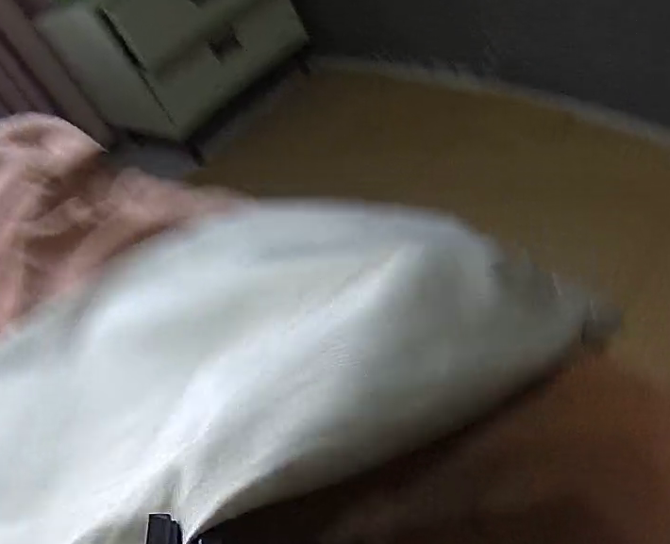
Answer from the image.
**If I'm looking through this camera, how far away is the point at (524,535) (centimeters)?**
14.6

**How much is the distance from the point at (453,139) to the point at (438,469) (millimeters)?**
940

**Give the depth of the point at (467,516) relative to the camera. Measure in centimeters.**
15.4

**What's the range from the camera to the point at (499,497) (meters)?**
0.155

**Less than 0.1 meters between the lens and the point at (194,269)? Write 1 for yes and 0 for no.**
0

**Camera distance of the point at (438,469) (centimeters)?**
16.4

